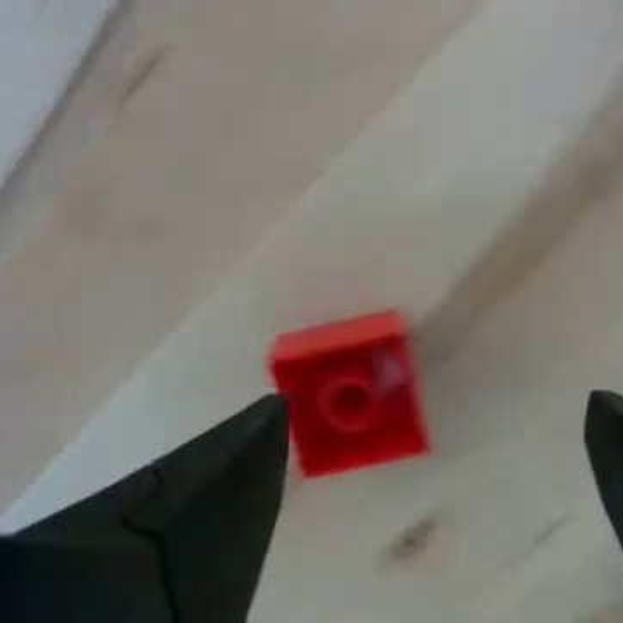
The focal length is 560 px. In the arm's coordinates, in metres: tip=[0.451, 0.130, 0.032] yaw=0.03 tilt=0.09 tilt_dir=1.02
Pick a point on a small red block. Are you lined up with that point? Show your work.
Small red block: pixel (341, 362)
Spot straight below the gripper: (421, 346)
Gap right in the image: about -0.021 m
Gap up in the image: about 0.002 m
Image right, in the arm's axes = (cos(yaw), sin(yaw)) = (cos(0.03), sin(0.03)) = (1.000, 0.030)
Image up, in the arm's axes = (-sin(yaw), cos(yaw)) = (-0.030, 1.000)
Move = gap right * image right + gap up * image up = -0.021 * (1.000, 0.030) + 0.002 * (-0.030, 1.000) = (-0.021, 0.001) m
Target = tip + move = (0.451, 0.130) + (-0.021, 0.001) = (0.430, 0.131) m
Length of the move = sqrt((-0.021)^2 + 0.001^2) = 0.021 m
Lined up (within 0.02 m)? 0.021 >= 0.02, so no
